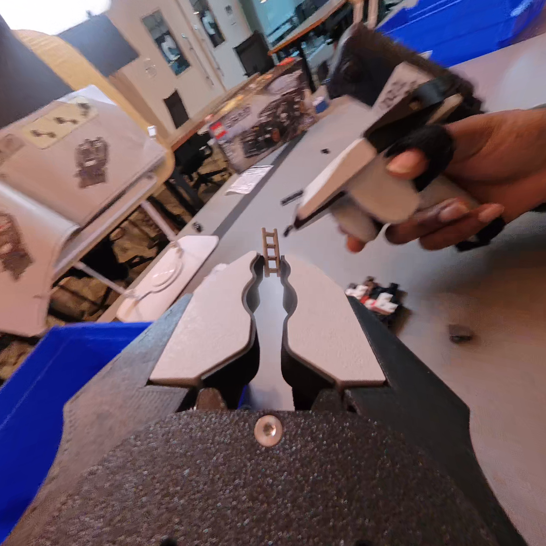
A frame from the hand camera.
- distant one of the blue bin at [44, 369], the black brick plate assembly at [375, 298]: The blue bin.
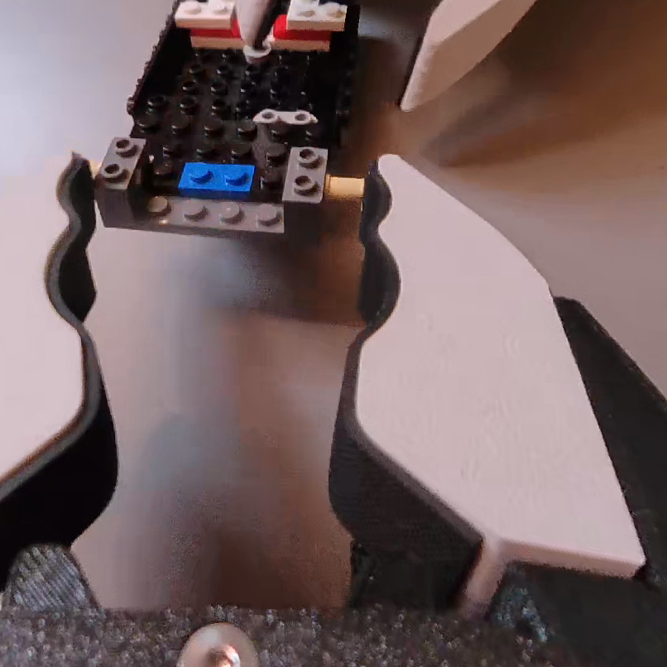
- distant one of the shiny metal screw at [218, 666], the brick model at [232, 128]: The brick model.
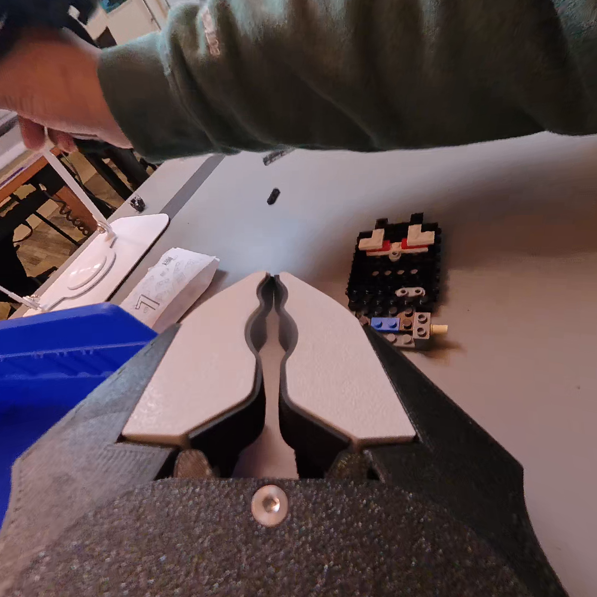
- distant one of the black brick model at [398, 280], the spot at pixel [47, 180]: The spot at pixel [47, 180].
